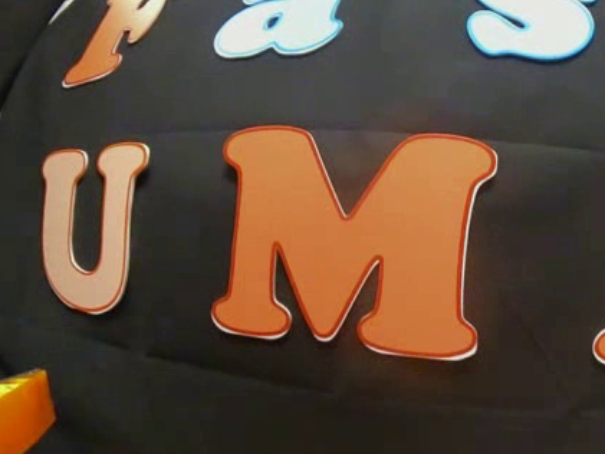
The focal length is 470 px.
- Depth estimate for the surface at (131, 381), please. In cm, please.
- around 70.6cm
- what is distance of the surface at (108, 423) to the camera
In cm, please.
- around 72.3cm
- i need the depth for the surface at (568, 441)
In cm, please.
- around 47.0cm
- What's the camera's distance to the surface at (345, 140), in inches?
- around 23.6in
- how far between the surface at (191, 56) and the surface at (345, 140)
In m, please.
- around 0.353m
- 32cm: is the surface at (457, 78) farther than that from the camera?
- yep
